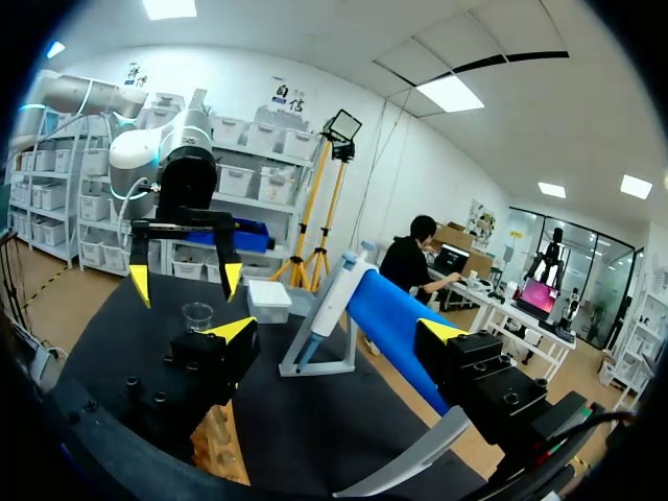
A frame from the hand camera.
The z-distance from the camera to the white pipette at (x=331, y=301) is 28.9 cm.
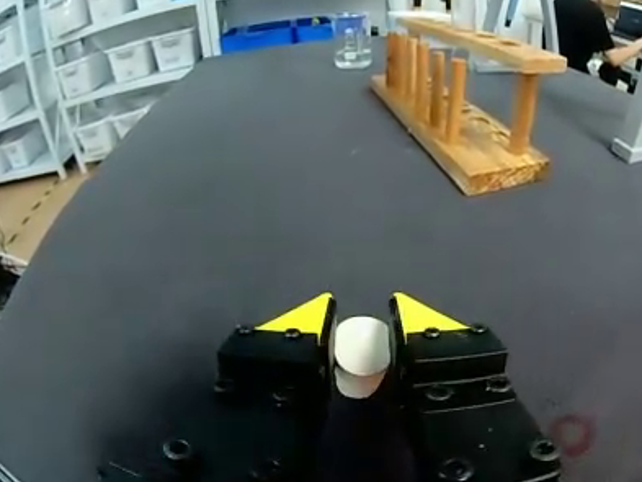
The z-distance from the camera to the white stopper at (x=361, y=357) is 9.6 cm.
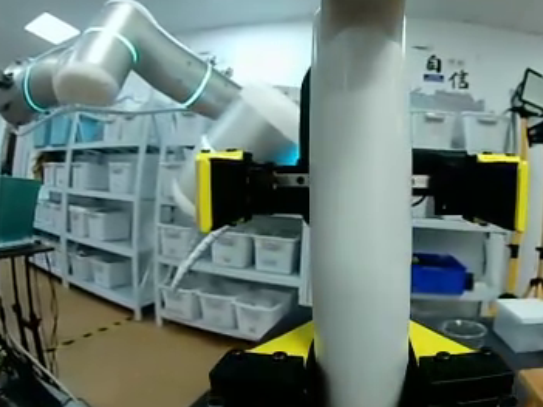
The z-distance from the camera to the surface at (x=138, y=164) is 238.1 cm.
